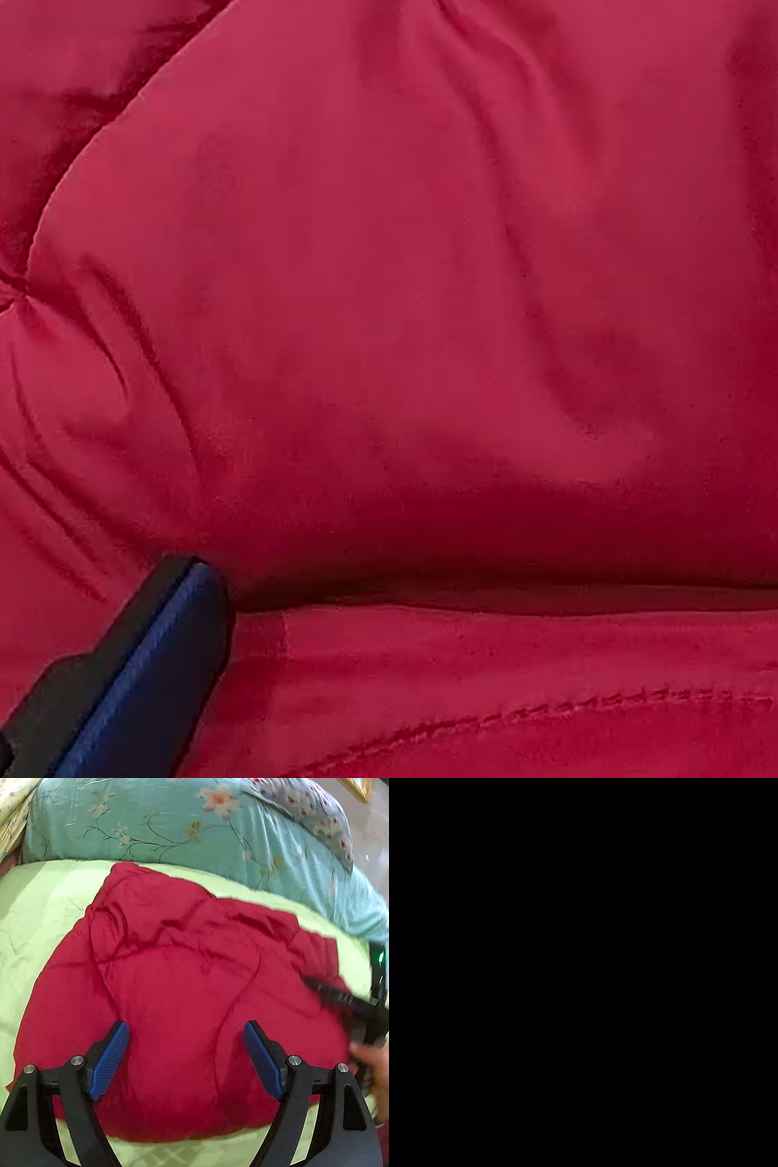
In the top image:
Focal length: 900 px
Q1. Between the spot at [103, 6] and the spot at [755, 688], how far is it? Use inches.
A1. approx. 5.4 in

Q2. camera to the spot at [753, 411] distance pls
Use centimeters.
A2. approx. 9.5 cm

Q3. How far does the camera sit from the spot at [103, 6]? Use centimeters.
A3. approx. 13.3 cm

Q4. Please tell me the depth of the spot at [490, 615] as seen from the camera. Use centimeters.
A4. approx. 11.2 cm

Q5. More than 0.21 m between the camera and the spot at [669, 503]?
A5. no

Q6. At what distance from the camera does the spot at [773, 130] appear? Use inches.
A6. approx. 3.6 in

